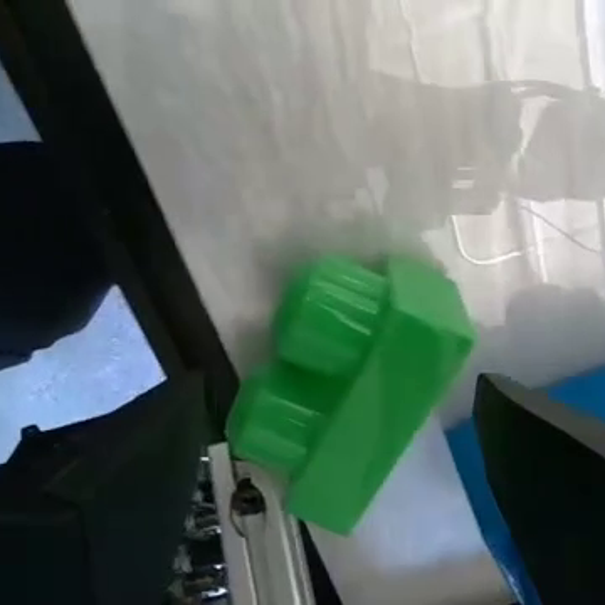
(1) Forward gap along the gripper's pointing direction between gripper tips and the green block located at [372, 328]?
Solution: 1.0 cm.
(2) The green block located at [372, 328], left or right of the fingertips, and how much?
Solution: 0.6 cm right.
